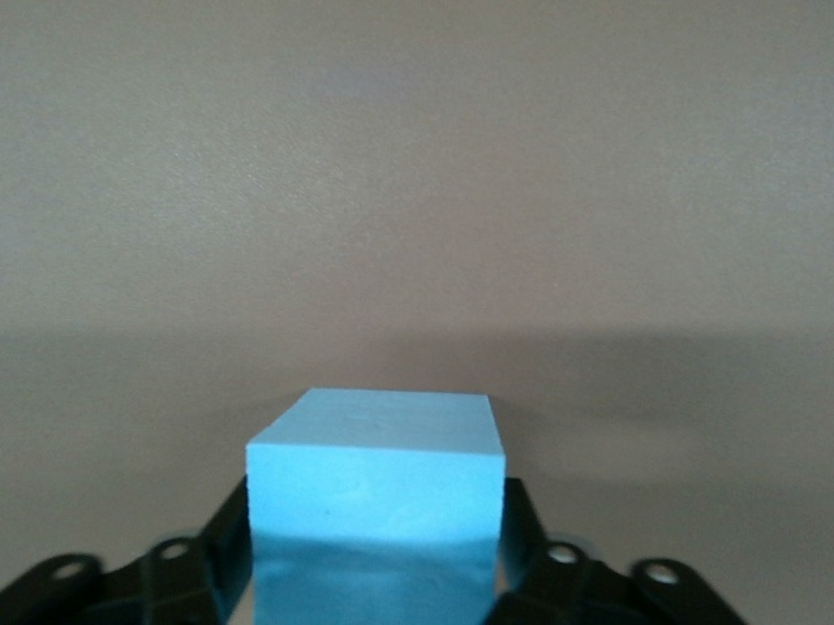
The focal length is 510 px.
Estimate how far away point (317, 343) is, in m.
0.177
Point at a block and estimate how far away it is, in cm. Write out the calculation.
Location: (378, 485)
Edges: (250, 507), (501, 507)
Size in pixels = 501 - 250 = 251 px
True size ≈ 5.9 cm
Depth = focal length * true size / size in pixels = 510 * 5.9 / 251 = 12.0 cm
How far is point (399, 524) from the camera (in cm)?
11.7
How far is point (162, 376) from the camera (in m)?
0.180
